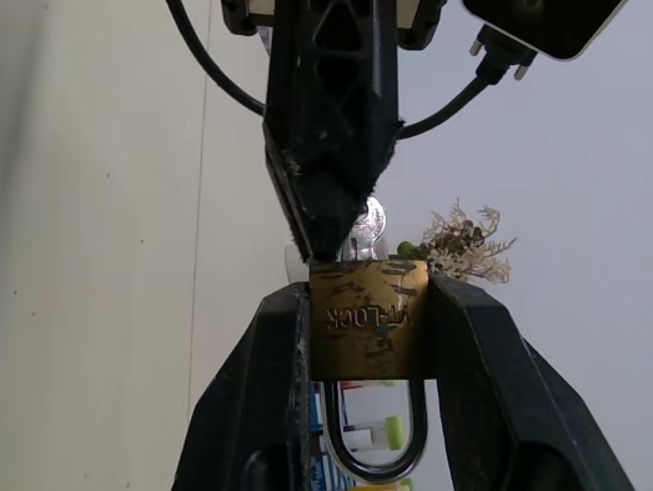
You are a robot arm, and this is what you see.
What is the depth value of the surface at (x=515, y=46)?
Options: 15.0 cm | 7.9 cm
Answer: 15.0 cm
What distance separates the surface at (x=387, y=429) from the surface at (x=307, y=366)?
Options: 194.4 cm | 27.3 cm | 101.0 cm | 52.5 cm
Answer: 52.5 cm
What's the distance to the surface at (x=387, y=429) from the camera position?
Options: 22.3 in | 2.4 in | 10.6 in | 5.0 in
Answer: 22.3 in
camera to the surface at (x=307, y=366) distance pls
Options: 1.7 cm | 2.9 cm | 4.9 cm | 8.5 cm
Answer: 8.5 cm
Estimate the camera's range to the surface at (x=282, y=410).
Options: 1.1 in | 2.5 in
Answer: 2.5 in
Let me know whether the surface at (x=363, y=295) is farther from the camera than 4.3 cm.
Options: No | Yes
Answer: Yes
